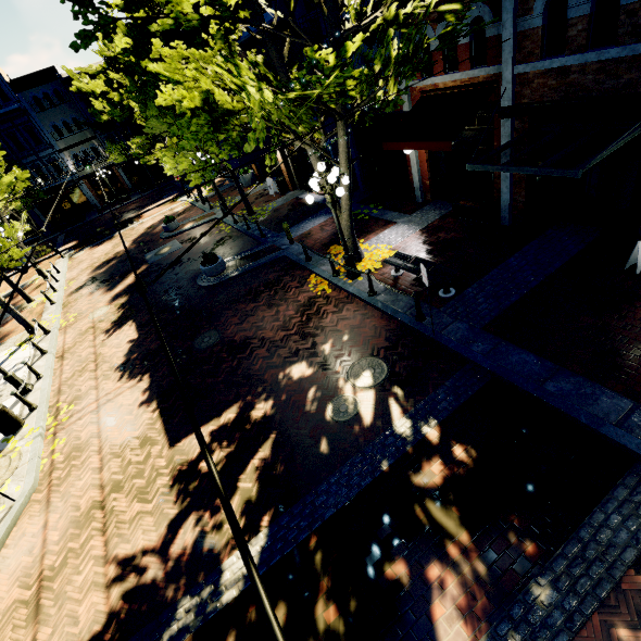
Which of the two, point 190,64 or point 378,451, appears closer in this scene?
point 378,451

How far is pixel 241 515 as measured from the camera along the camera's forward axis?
6524 millimetres

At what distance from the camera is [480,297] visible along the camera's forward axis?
29.3 ft

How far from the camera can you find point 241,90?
29.8 feet

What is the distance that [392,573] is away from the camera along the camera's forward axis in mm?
5061

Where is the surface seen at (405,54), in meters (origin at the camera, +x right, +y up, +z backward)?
(1.62, 5.01, -6.69)

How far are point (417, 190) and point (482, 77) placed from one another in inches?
185

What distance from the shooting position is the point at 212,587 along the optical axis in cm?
570

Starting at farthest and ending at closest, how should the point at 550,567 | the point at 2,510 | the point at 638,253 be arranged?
1. the point at 2,510
2. the point at 638,253
3. the point at 550,567

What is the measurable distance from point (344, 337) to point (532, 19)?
8.54 meters

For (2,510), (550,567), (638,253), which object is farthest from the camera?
(2,510)

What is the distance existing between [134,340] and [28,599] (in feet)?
27.1

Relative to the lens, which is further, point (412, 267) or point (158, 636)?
point (412, 267)

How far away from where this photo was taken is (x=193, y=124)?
892 cm

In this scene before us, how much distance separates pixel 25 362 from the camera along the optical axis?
41.2 feet

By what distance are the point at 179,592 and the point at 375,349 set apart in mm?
6225

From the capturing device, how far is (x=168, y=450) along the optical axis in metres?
8.41

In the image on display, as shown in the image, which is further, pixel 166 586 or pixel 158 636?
pixel 166 586

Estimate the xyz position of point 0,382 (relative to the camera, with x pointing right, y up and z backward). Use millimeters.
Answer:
(-12461, -2461, -13735)

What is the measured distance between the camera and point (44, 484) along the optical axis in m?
8.86

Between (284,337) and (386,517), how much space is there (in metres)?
5.97

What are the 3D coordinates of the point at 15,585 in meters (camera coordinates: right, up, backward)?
(-6.06, -5.28, -6.89)

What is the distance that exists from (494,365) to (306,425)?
421 cm
